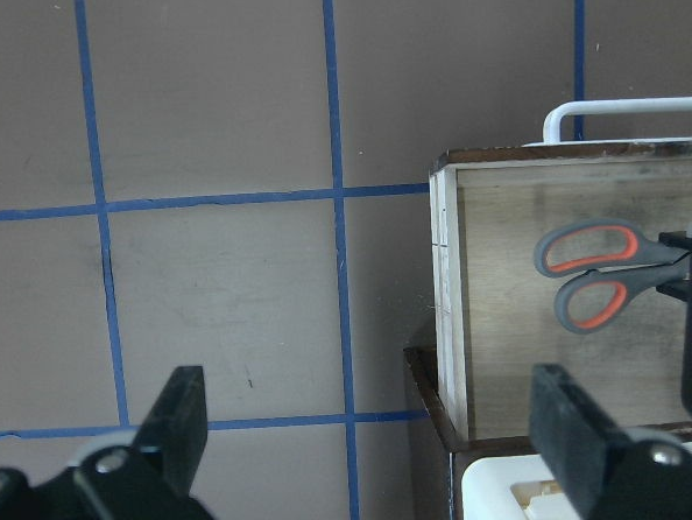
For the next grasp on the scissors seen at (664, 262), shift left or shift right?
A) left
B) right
B)
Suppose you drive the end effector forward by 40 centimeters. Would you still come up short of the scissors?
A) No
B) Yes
A)
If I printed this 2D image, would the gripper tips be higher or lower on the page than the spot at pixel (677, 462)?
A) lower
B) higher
B)
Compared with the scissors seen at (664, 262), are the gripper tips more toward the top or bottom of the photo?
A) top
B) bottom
B)
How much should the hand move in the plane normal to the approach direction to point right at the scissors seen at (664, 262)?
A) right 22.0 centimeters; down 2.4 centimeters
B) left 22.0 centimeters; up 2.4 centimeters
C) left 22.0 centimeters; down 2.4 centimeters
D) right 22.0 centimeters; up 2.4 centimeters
A)
